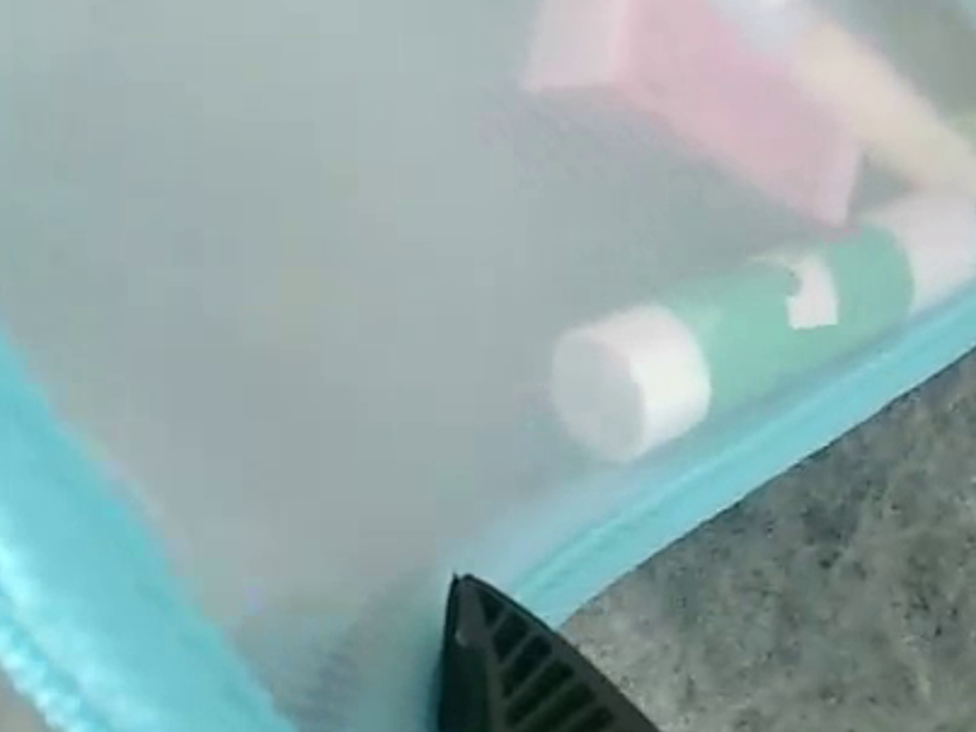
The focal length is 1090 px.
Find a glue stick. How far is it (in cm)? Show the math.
Location: (764, 316)
Edge pixels: (745, 265), (794, 376)
Span in pixels = √((794 - 745)² + (376 - 265)²) = 121 px
Actual span ≈ 2.0 cm
Distance = focal length × actual span / span in pixels = 1090 × 2.0 / 121 = 18.0 cm
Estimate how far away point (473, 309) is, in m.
0.170
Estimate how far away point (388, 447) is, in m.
0.166
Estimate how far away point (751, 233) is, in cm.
17.8
